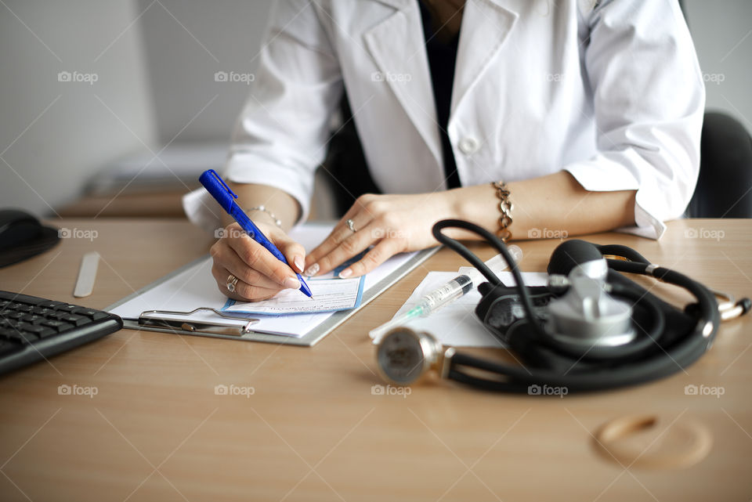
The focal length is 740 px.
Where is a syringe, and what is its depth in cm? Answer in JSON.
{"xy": [446, 292], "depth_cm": 60.1}
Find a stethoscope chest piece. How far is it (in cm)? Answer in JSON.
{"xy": [409, 355], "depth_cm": 48.8}
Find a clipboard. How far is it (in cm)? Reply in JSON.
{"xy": [248, 330], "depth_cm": 59.1}
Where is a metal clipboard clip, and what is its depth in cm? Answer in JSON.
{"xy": [197, 324], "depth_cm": 60.2}
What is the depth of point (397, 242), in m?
0.720
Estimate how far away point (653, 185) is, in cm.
75.6
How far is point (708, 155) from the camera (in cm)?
90.9
